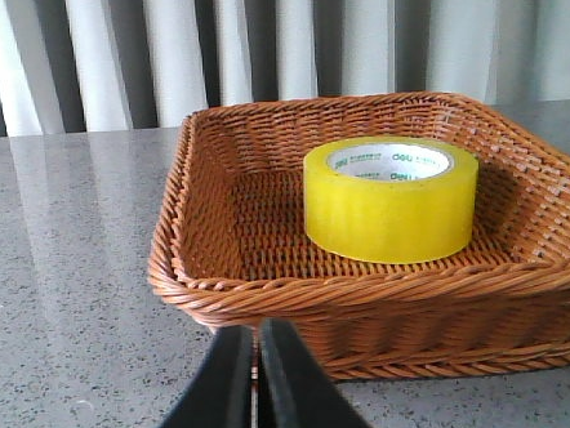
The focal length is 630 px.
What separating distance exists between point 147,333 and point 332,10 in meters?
0.52

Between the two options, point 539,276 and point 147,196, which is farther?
point 147,196

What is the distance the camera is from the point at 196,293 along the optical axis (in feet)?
0.82

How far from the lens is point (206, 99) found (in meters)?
0.78

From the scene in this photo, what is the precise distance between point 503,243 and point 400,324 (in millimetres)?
169

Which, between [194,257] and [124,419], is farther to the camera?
[194,257]

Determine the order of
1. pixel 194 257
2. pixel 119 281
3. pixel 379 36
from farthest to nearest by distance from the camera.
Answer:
pixel 379 36 → pixel 119 281 → pixel 194 257

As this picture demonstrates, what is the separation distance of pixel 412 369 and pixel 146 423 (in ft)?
0.41

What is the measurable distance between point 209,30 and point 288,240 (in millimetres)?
411

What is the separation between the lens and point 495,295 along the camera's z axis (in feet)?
0.82

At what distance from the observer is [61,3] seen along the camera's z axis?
0.73 meters

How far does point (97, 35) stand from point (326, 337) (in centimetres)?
56.2

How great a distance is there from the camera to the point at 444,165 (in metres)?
0.41

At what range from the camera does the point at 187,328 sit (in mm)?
350

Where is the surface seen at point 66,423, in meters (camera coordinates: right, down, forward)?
(-0.099, 0.094, 0.285)

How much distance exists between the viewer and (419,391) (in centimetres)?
29.5

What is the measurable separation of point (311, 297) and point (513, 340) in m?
0.10

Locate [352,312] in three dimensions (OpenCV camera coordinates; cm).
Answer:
(2.7, 4.0, 25.5)

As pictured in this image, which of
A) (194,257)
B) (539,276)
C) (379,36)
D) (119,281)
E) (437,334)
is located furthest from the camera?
(379,36)

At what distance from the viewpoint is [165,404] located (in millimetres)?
295

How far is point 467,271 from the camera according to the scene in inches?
10.02

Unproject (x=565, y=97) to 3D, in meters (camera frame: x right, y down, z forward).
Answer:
(0.349, -0.146, 0.803)

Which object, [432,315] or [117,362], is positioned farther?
[117,362]
